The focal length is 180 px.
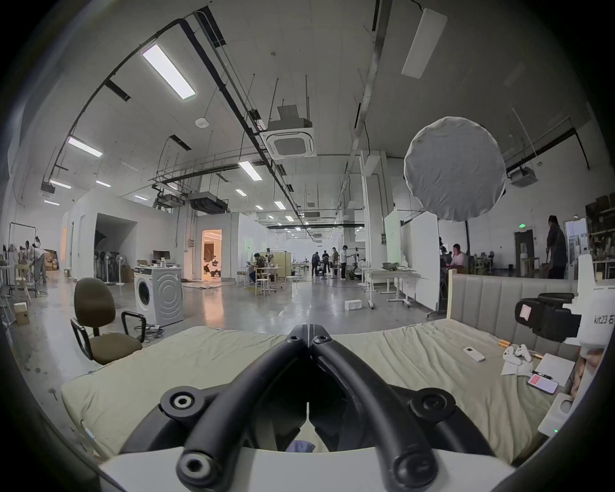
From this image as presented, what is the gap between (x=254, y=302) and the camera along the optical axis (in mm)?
4155

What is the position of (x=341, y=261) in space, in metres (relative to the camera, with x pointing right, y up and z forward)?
(1.464, -0.664, 7.902)

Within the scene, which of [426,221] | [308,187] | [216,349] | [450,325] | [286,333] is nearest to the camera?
[216,349]

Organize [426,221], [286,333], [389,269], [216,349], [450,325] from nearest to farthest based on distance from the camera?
[216,349] → [450,325] → [286,333] → [426,221] → [389,269]

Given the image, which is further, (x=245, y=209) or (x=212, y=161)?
(x=245, y=209)

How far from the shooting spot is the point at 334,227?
27.079ft

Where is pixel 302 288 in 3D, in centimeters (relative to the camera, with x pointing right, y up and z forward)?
(-19.4, -141.0, 610.9)

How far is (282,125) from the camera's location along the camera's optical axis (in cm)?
292.5

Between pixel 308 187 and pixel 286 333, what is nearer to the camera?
pixel 286 333

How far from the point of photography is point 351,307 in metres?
3.351

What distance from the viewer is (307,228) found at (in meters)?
8.250

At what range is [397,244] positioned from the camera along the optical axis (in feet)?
13.141

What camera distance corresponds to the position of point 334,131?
17.497 ft

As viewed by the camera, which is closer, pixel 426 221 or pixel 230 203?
pixel 426 221

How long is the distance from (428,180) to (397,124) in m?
5.184

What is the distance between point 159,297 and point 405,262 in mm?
4528

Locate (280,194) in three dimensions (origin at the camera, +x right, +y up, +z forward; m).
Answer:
(-1.269, 2.384, 8.062)

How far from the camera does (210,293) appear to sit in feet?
15.776

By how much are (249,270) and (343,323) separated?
4806mm

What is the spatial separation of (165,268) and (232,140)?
17.023ft

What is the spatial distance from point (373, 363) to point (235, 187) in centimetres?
869.8

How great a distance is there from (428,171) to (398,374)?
4.382ft

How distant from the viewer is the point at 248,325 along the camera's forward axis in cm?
259.7
